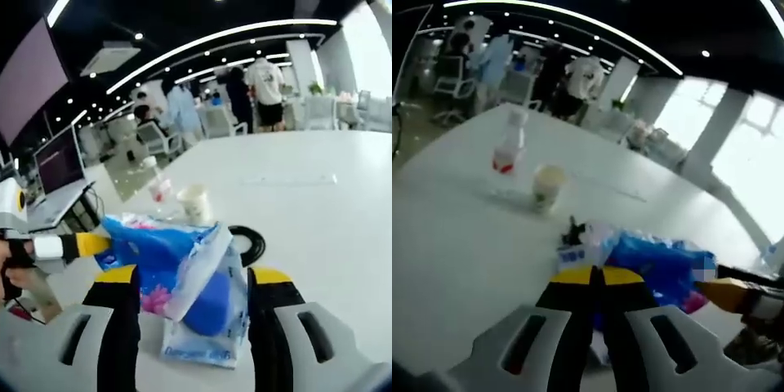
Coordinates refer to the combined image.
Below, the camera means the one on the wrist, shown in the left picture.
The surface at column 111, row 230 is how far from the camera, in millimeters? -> 173 millimeters
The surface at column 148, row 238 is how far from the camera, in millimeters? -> 149 millimeters
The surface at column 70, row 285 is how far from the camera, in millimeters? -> 319 millimeters
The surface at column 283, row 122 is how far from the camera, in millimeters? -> 2252 millimeters
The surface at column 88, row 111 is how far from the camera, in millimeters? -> 4001 millimeters
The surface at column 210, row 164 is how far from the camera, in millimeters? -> 740 millimeters
